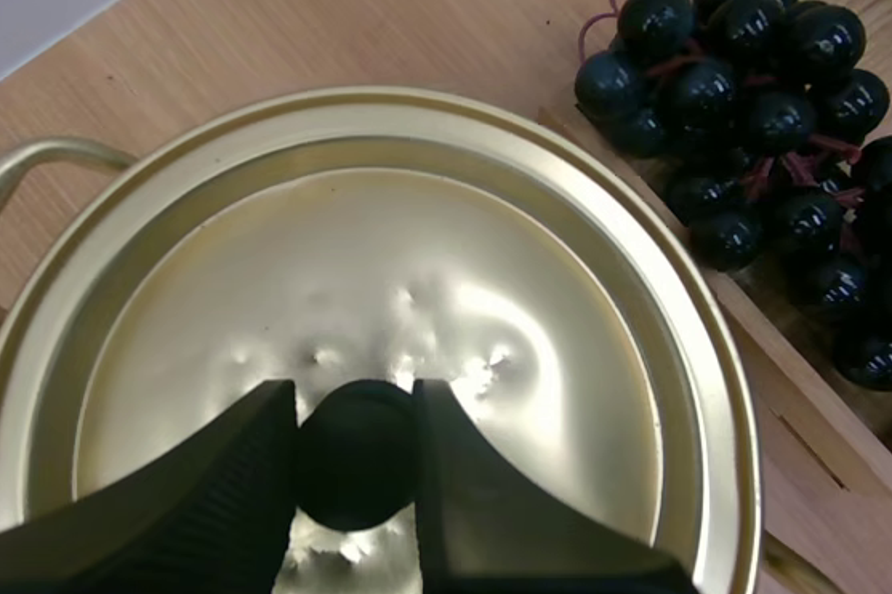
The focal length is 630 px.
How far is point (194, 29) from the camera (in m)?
0.246
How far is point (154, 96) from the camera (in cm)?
24.0
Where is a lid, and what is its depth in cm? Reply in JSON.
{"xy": [330, 237], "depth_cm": 15.2}
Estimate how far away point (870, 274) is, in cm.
17.2
